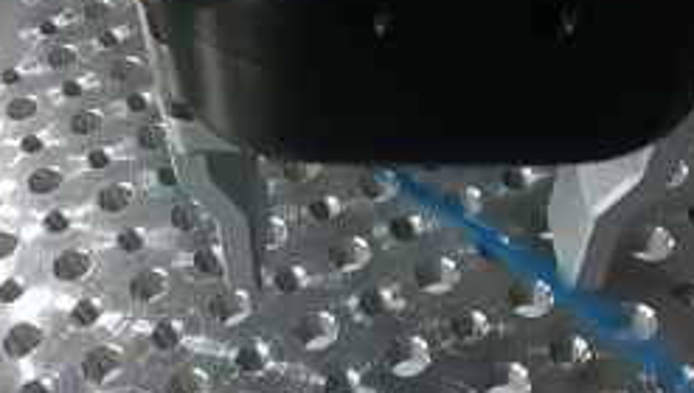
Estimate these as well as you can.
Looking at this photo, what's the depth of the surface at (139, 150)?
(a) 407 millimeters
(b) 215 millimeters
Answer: (b)
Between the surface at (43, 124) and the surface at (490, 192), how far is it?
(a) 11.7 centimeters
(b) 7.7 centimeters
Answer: (a)
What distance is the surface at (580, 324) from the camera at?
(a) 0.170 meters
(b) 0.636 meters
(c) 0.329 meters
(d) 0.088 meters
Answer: (a)
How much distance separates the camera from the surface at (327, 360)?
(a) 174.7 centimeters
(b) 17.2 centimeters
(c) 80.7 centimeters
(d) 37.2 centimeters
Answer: (b)
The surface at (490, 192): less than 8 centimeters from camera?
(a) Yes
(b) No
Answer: (b)
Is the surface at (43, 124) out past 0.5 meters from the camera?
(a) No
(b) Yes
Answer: (a)
